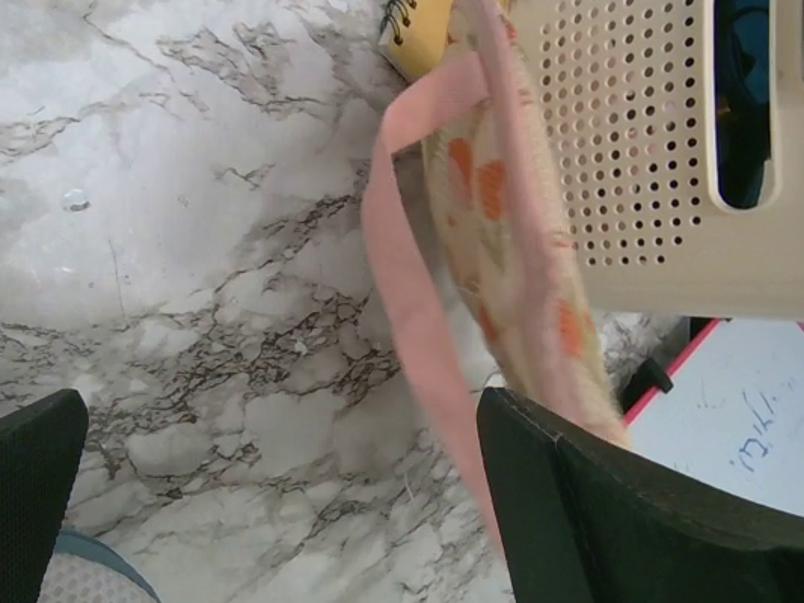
Question: What lateral offset do the fingertips have to make up to be aligned with the yellow notebook? Reply in plain English.
Answer: My estimate is 6.4 centimeters to the right.

Question: Determine if the end effector, advanced 11 centimeters along its pointing direction, would still be short of the yellow notebook.
Answer: Yes.

